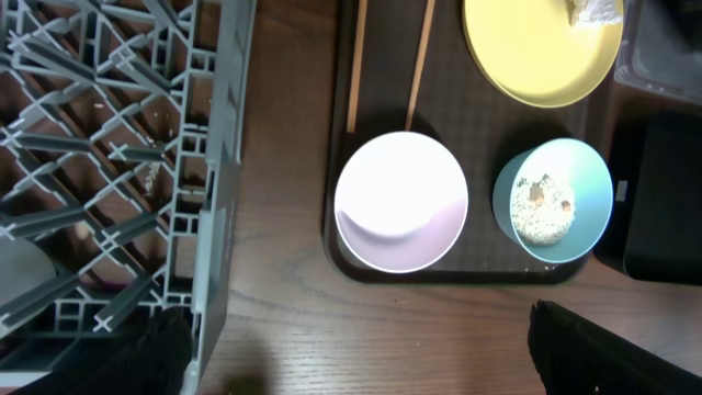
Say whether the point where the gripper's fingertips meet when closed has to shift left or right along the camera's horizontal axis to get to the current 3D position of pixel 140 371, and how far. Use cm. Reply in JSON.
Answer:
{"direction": "left", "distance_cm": 4.4}

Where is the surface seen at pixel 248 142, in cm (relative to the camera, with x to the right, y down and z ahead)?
(-9.3, -5.0, 31.5)

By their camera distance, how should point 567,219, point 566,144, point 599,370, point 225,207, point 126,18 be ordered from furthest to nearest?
point 567,219, point 566,144, point 126,18, point 225,207, point 599,370

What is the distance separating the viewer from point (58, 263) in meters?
0.277

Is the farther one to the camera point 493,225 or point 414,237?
point 493,225

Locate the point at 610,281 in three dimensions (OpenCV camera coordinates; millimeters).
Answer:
(307, 100, 422)

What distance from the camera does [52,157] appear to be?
28.0 cm

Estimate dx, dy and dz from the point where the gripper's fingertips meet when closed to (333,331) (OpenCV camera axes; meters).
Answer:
(-0.019, 0.098, 0.255)

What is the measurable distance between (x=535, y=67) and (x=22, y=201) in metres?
0.482

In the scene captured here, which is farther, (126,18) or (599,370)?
(126,18)

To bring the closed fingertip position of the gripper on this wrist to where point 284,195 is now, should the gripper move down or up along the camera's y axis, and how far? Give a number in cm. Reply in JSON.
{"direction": "up", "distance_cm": 3.6}

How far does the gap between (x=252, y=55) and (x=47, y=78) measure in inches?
6.14

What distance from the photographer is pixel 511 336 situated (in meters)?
0.397

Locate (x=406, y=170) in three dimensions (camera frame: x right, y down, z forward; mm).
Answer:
(49, -26, 336)

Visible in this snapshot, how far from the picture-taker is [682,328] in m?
0.456

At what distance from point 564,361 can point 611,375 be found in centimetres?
1.5

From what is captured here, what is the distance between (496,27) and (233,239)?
1.079ft

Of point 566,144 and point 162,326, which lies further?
point 566,144

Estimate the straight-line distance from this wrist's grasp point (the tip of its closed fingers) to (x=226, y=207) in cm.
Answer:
19.1

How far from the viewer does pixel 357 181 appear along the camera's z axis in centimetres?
33.1

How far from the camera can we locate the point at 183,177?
301mm

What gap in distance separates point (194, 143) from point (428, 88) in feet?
0.721

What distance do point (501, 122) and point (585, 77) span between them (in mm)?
104

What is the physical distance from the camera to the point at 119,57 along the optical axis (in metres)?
0.270

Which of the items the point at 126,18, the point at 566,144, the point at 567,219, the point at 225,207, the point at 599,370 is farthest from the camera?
the point at 567,219

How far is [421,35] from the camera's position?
339 mm

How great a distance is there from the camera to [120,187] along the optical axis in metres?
0.286
